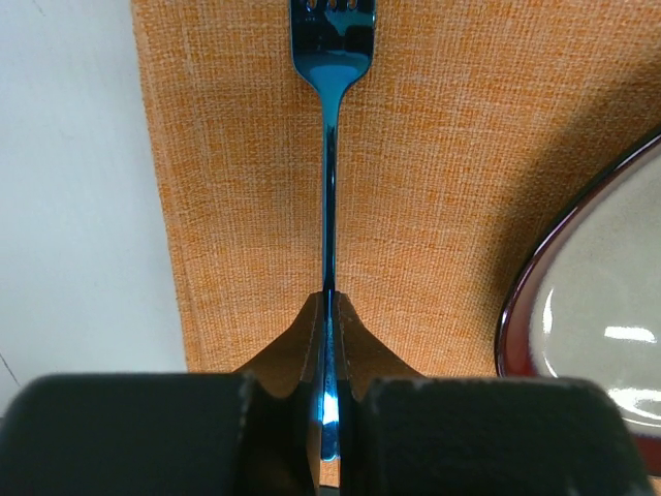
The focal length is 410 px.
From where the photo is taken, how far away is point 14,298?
214 millimetres

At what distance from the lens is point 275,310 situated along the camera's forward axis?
18.1 cm

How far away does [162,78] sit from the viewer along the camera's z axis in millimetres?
119

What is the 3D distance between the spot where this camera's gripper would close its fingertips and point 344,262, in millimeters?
21

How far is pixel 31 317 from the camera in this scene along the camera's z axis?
22.2 cm

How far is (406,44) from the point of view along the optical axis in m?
0.115

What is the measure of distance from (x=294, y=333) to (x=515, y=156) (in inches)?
3.59

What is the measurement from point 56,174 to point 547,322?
20.8 cm

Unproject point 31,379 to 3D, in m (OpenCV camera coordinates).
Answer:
(-0.197, 0.082, 0.261)

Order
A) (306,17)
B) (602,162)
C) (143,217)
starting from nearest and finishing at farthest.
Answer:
1. (306,17)
2. (602,162)
3. (143,217)

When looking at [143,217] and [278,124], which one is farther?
[143,217]

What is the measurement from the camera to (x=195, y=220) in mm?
151

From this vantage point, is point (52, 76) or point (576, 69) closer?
point (576, 69)

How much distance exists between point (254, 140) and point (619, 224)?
0.123 meters

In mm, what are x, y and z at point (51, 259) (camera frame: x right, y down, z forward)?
(-136, 3, 193)

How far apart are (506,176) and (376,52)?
5.9cm

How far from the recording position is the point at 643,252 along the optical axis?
13.8 centimetres

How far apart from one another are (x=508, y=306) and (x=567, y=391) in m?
0.115

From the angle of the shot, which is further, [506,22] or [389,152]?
[389,152]

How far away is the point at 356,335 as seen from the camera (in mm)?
100

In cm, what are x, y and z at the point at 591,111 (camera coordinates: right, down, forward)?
(7.7, -4.3, 12.0)

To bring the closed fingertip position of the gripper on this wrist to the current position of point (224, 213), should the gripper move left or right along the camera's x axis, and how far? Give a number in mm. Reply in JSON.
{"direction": "left", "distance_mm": 38}

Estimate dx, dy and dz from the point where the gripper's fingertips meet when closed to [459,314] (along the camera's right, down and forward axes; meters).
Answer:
(0.056, 0.009, 0.024)

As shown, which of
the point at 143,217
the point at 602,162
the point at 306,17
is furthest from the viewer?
the point at 143,217

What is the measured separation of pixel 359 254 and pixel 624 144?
3.72 inches

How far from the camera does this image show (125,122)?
0.146 meters

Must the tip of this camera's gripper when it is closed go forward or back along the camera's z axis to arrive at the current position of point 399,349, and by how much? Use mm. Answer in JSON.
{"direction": "forward", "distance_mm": 41}
